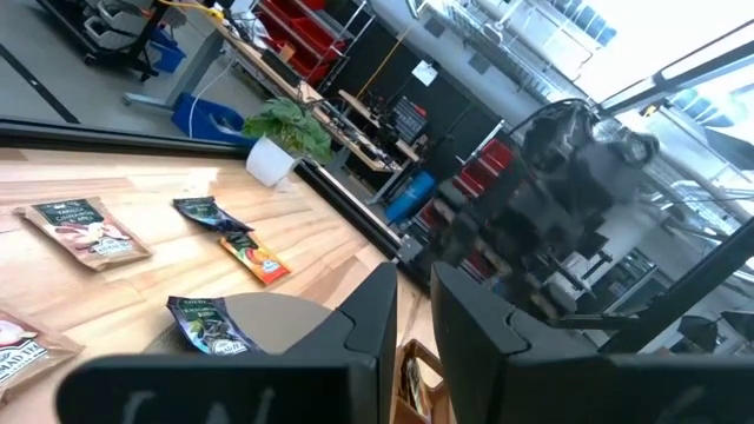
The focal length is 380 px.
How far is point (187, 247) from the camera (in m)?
0.37
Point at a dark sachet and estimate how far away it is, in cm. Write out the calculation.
Pixel: (200, 210)
Endpoints: (185, 198), (243, 231)
Size in the image = √((243 − 185)² + (231 − 198)²) = 67 px
Actual size ≈ 7.4 cm
Distance = focal length × actual size / size in the image = 380 × 7.4 / 67 = 42.0 cm
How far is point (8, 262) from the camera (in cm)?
24.2
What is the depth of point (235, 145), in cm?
62.7
